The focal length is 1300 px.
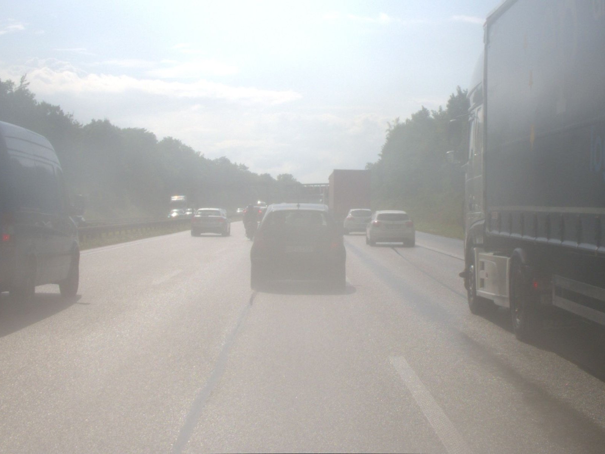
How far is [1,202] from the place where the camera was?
16.2 metres

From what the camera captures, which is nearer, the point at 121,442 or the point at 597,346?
the point at 121,442

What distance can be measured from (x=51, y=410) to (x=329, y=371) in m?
3.34

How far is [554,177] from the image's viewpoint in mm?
13159

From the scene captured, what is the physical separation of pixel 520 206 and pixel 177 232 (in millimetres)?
57387

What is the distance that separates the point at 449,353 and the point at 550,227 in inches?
67.5

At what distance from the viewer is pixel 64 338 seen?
1513 centimetres

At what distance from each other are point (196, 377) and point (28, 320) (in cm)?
596

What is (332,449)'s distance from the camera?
8.30 metres

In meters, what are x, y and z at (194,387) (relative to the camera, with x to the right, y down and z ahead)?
(-0.94, 1.38, 11.23)

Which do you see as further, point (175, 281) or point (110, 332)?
point (175, 281)

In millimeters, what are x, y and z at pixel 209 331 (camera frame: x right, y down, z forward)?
(-1143, 1270, 15886)

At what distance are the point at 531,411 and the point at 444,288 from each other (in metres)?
14.6

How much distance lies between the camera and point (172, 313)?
18.6 metres

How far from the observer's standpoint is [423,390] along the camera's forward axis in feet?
36.3

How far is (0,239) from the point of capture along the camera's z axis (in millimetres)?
16371

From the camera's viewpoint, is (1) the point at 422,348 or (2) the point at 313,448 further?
(1) the point at 422,348

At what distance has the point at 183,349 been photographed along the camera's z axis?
1388cm

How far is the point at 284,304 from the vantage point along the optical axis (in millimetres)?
20369

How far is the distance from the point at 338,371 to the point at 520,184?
4242mm

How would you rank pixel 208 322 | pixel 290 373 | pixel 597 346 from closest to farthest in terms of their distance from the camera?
pixel 290 373
pixel 597 346
pixel 208 322

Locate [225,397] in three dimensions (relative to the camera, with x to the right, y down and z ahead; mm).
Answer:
(-628, 1368, 10511)

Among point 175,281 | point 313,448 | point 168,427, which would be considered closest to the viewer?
point 313,448
